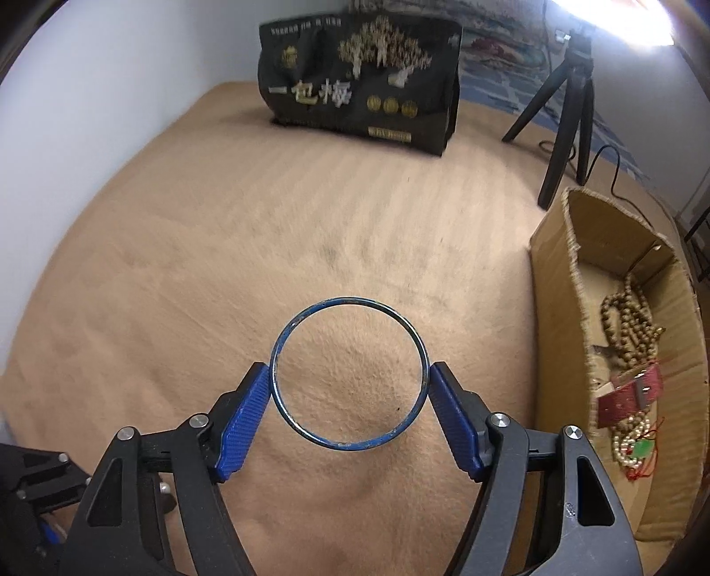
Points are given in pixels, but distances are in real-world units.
Judging from the image, how far is pixel (139, 315) from pixel (275, 482)? -> Around 162 mm.
What's the distance from my viewpoint to pixel (139, 315)? -> Around 169 mm.
depth from camera for pixel (275, 482) -> Around 116 mm.
How far is pixel (285, 369) from me, looking through this camera? -> Around 147 mm.
